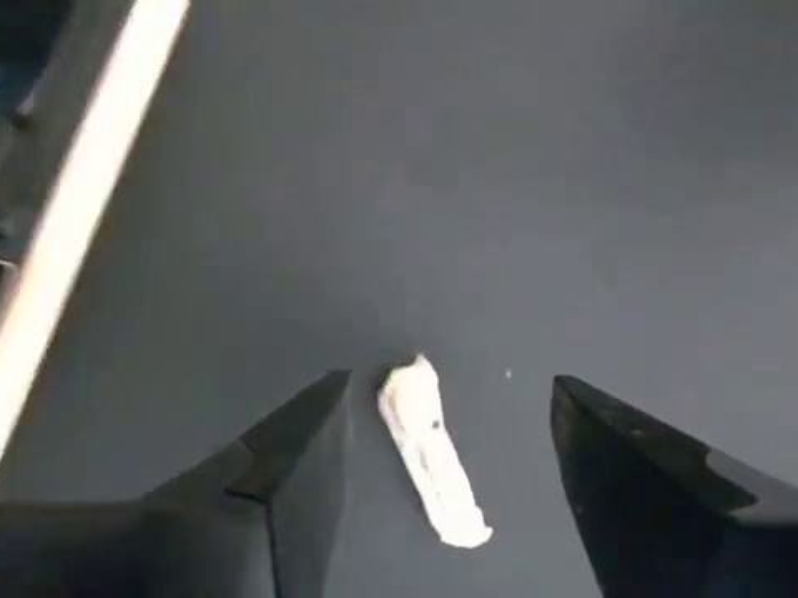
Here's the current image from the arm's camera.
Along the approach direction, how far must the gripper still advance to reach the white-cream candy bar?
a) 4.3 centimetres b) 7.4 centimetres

b

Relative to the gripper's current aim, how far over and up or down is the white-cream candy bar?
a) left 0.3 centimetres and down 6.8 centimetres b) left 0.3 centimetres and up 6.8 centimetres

a

